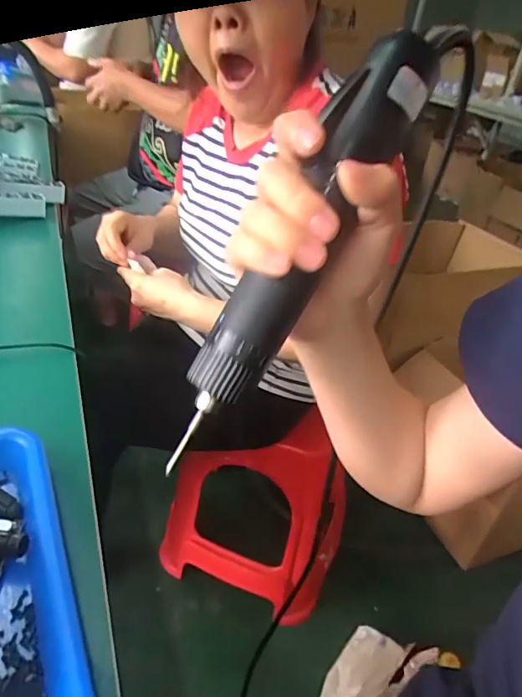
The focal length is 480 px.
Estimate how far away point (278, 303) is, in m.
0.223
